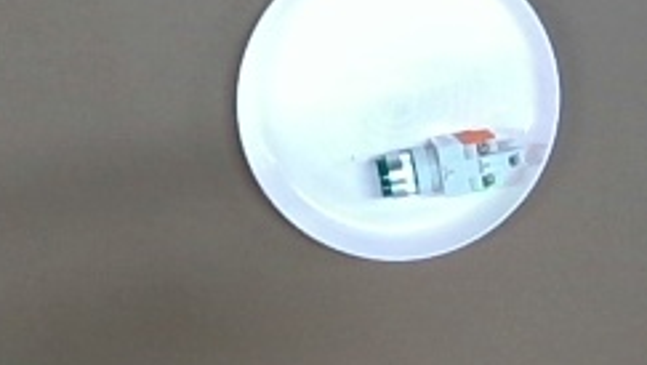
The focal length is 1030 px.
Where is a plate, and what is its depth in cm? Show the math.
Pixel: (400, 43)
Edge pixels: (238, 99), (557, 99)
Size in pixels = 557 - 238 = 319 px
Real size ~ 18.5 cm
Depth = focal length * real size / size in pixels = 1030 * 18.5 / 319 = 59.7 cm
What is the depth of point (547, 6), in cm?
59.9
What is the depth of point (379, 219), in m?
0.614
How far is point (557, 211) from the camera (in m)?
0.617
